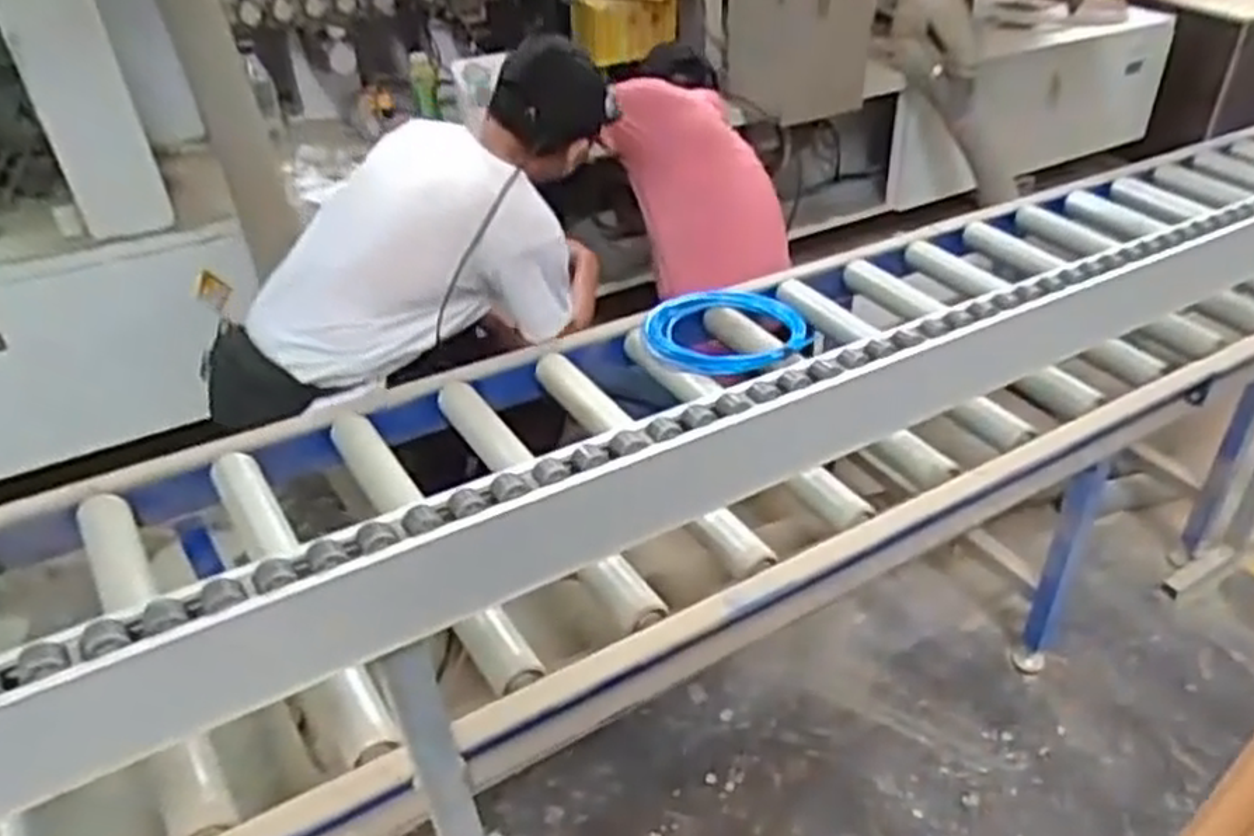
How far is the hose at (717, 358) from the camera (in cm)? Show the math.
Edge pixels: (641, 338), (812, 329)
Actual size ≈ 28.8 cm
Apparent size = sqrt((812 - 641)^2 + (338 - 329)^2) = 171 px
Focal length ≈ 940 px
Distance from the camera = focal length * actual size / apparent size = 940 * 28.8 / 171 = 158.3 cm
